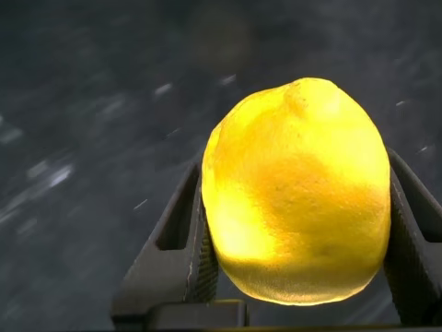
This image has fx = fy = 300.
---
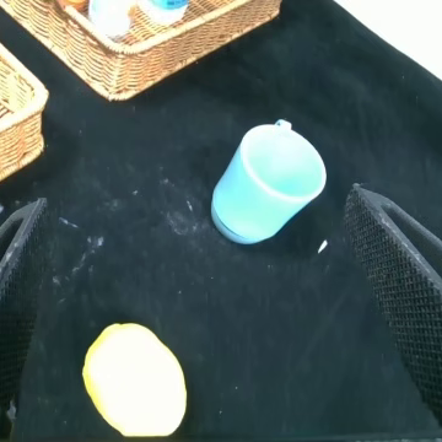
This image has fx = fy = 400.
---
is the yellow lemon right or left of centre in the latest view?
left
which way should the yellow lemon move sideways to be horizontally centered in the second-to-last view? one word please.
left
